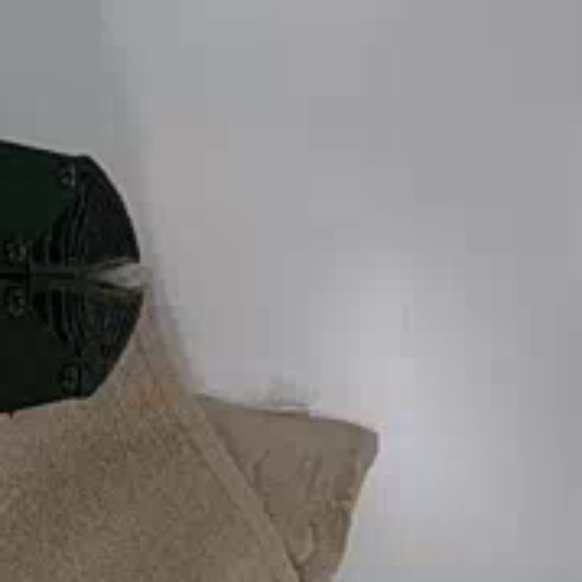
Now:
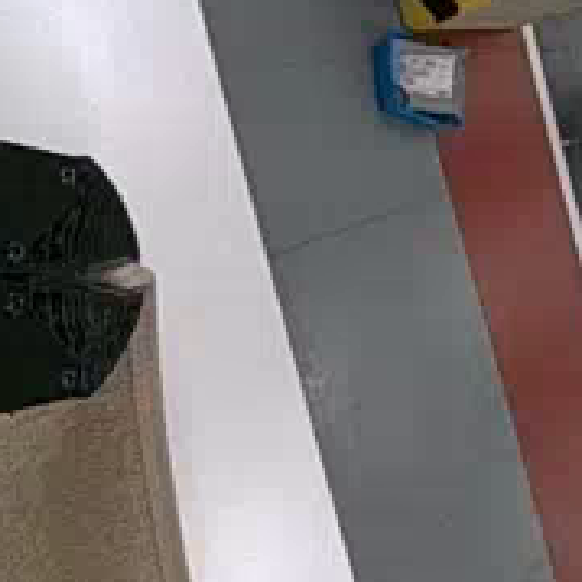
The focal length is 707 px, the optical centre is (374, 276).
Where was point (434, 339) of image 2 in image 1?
out of view
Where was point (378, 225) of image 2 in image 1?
out of view
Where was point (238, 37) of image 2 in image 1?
out of view
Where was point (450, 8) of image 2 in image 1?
out of view
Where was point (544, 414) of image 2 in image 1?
out of view
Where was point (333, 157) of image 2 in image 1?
out of view
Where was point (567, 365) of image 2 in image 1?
out of view
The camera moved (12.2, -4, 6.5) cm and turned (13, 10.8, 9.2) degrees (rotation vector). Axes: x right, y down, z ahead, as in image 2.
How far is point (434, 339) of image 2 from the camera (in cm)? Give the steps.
Same point in image 1: out of view, so can't triangulate
Depth: about 196.3 cm
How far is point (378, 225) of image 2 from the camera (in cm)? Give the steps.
Same point in image 1: out of view, so can't triangulate
Depth: about 183.2 cm
